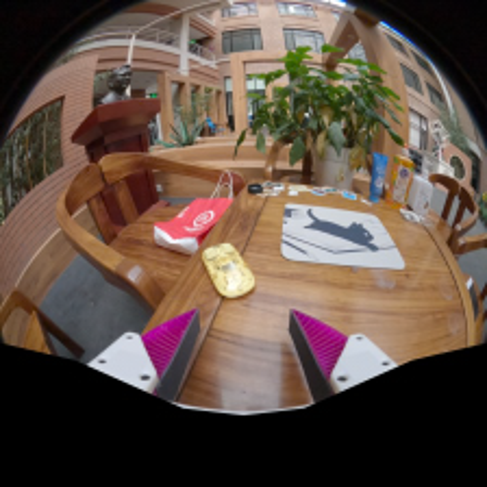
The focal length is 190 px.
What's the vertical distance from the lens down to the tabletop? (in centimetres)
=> 21.1
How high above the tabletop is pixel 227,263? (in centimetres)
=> 1.8
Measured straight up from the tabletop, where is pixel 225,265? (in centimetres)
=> 1.8
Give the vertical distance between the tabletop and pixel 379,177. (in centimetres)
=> 8.3
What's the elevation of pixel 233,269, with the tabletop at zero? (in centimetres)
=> 1.6
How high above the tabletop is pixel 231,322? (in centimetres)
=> 0.0
